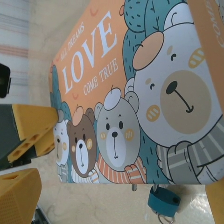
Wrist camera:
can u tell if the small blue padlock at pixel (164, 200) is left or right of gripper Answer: right
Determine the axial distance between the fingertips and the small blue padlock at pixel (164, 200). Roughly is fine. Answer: about 0.03 m
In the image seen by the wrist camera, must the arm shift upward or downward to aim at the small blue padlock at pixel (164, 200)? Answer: down
